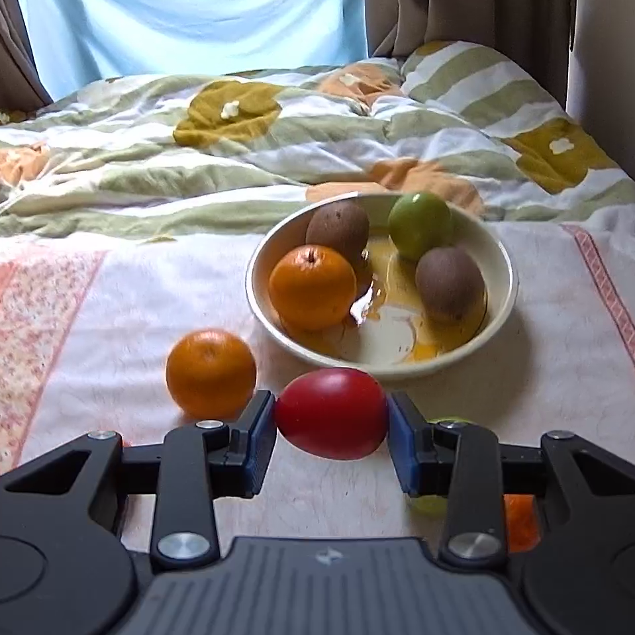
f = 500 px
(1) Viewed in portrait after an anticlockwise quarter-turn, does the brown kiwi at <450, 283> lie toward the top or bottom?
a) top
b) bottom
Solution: a)
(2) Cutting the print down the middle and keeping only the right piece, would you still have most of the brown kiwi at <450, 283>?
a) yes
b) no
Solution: a)
